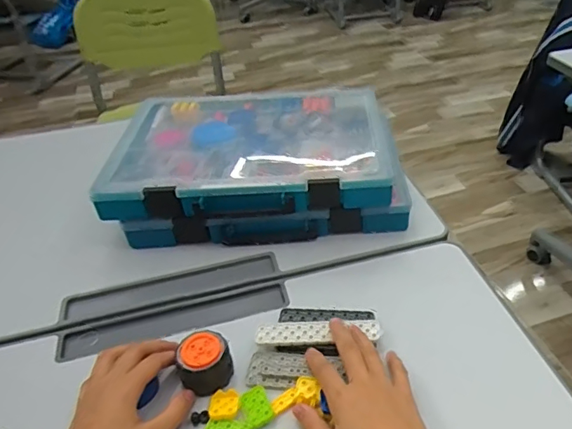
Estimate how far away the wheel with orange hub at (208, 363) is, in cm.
48.1
